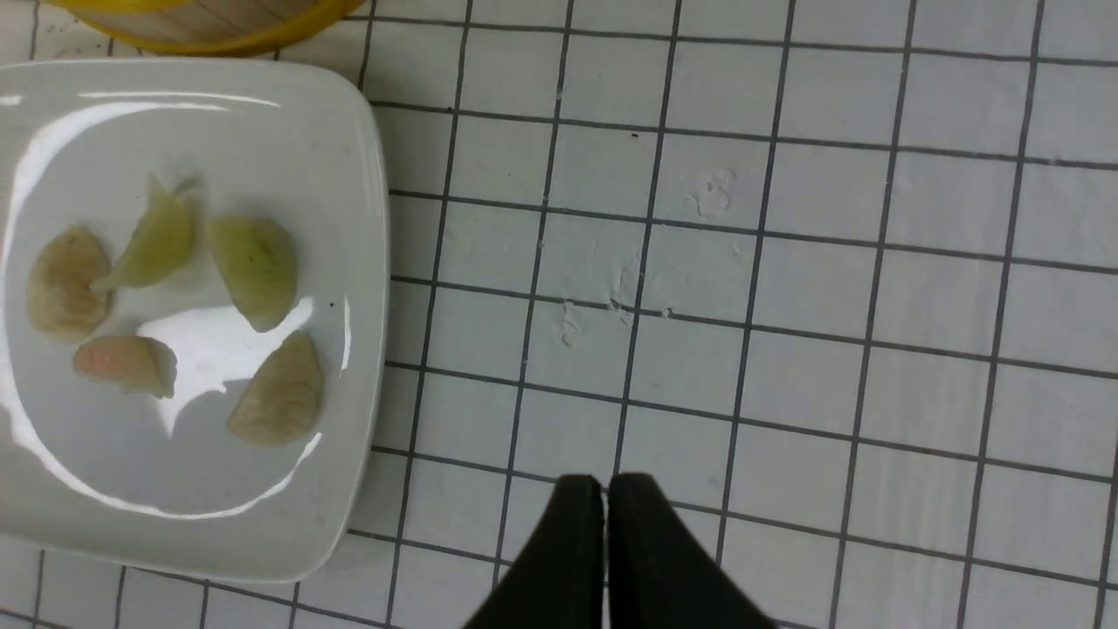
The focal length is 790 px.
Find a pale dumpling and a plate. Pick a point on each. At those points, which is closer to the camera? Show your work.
Pale dumpling: pixel (273, 418), depth ~ 35.0 cm
Plate: pixel (137, 487), depth ~ 39.0 cm
Comparison: 35.0 < 39.0
Closer to the camera: pale dumpling
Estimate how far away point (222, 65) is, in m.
0.37
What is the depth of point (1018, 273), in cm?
31.8
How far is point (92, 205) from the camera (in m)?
0.40
